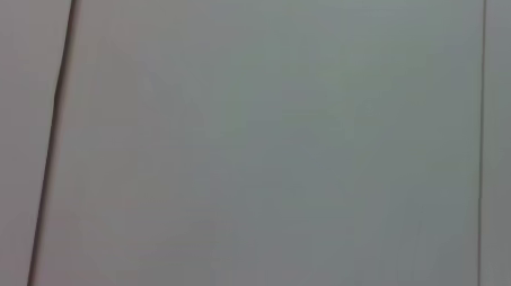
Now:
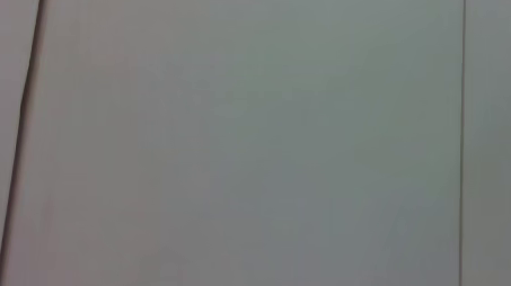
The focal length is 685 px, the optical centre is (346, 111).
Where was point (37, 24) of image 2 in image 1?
[71, 13]
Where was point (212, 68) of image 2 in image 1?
[236, 59]
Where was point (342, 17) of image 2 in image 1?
[362, 13]
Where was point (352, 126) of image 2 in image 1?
[371, 120]
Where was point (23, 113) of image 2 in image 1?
[56, 98]
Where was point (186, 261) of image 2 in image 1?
[208, 245]
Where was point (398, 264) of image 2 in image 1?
[414, 256]
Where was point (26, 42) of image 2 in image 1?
[60, 30]
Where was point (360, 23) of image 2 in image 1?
[380, 19]
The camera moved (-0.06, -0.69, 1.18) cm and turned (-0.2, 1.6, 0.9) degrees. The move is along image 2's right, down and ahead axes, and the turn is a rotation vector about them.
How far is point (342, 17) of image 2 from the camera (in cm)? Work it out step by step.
Same point in image 1: (362, 13)
Lens distortion: small
Corrected for the turn = (362, 13) rotated by (0.2, -1.6, -0.9) degrees = (341, 10)
Parallax in y = 10 - 17 = -7 px, too small to triangulate
Depth by eye: about 54.7 cm
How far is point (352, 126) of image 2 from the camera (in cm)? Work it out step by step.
Same point in image 1: (371, 120)
Lens distortion: small
Corrected for the turn = (371, 120) rotated by (0.2, -1.6, -0.9) degrees = (352, 117)
Parallax in y = 117 - 126 = -9 px, too small to triangulate
Depth by eye: about 53.9 cm
